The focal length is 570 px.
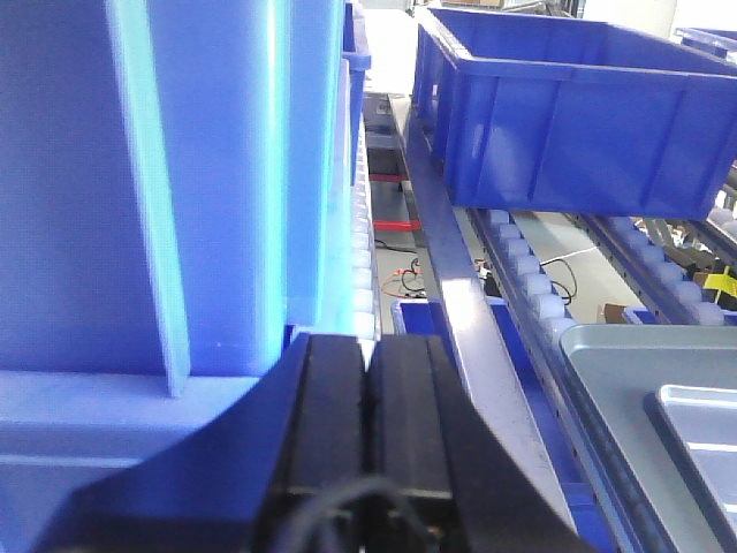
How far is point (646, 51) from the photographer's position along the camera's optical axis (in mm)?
840

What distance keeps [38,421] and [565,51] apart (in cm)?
101.2

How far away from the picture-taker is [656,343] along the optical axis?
1.606 ft

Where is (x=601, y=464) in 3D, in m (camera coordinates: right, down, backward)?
(0.157, 0.137, -0.366)

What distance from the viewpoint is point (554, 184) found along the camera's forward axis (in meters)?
0.667

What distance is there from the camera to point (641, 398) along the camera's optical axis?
1.395 feet

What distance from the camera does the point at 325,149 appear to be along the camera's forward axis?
0.623 feet

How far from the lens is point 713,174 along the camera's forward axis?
0.652 meters

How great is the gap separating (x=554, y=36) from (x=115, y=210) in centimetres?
98.1

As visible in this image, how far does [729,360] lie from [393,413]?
1.578 feet

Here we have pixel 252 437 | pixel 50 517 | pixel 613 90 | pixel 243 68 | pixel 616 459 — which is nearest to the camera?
pixel 252 437

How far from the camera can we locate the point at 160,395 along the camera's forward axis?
0.587ft

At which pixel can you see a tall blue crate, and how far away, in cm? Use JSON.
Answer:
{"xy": [174, 186], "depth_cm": 16.2}

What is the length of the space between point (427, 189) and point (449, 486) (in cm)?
66.5

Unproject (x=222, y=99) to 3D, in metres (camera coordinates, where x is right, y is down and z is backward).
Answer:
(-0.035, -0.040, -0.152)

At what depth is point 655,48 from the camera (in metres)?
0.815

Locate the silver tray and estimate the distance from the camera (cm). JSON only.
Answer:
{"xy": [701, 442], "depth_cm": 38.5}

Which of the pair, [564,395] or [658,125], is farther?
[658,125]
